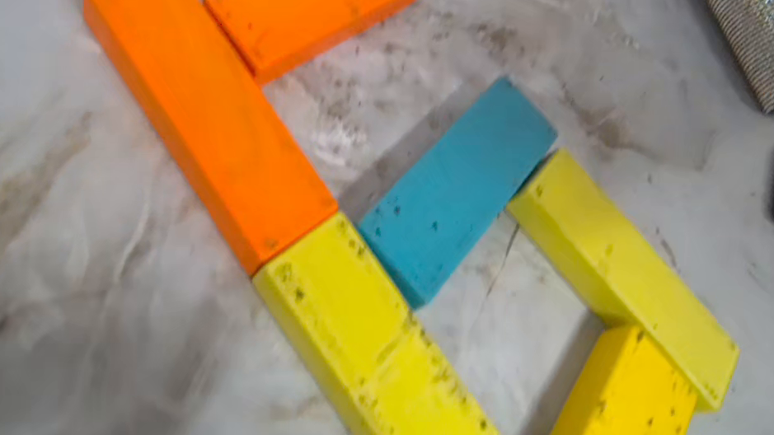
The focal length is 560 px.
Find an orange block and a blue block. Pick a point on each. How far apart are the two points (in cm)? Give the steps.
Orange block: pixel (285, 12), depth ≈ 17.8 cm
Blue block: pixel (439, 208), depth ≈ 16.9 cm
Offset in the image plane ≈ 7.5 cm
Depth offset = 17.8 - 16.9 = 0.9 cm
Distance = √(offset in the image plane² + depth offset²) = √(7.5² + 0.9²) = 7.6 cm
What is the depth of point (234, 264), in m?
0.15
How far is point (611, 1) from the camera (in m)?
0.28
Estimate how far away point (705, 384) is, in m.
0.18
